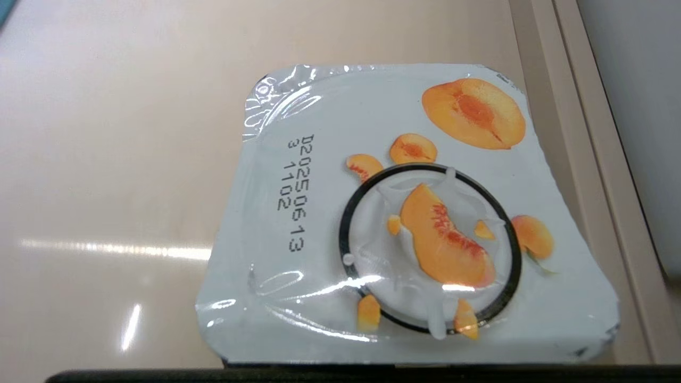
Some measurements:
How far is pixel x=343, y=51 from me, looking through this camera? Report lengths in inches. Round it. 10
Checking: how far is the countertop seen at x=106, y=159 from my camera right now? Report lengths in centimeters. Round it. 24
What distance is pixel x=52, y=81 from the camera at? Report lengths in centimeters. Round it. 27
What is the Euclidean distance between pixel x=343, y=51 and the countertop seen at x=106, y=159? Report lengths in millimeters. 186
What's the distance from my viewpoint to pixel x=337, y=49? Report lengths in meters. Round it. 0.27
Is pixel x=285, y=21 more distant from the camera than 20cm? Yes
